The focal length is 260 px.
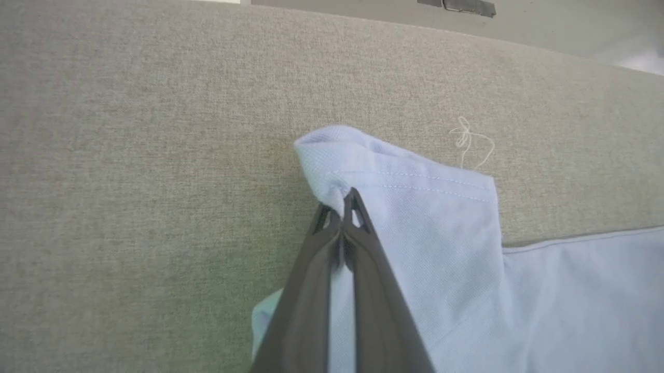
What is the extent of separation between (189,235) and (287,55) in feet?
0.373

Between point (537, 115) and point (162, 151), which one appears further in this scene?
point (537, 115)

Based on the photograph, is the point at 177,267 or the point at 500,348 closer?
the point at 177,267

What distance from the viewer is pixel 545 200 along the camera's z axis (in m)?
0.171

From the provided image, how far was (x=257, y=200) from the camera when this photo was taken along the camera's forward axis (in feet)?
0.430

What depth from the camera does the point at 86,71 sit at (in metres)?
0.126

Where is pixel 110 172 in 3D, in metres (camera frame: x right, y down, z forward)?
(-0.106, -0.002, 0.120)

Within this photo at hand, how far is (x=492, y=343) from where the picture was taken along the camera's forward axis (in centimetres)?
14.2

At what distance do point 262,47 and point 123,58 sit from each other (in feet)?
0.242

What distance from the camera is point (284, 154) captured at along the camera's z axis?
13.8 cm

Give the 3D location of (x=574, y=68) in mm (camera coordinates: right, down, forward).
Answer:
(217, -96, 214)

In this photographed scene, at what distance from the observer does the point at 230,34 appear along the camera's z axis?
0.147 metres

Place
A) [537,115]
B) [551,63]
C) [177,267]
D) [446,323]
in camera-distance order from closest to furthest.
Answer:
[177,267] → [446,323] → [537,115] → [551,63]

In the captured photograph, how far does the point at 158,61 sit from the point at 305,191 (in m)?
0.106

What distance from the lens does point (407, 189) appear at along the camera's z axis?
146mm

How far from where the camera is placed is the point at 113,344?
109 mm

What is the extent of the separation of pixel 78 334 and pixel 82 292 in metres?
0.019
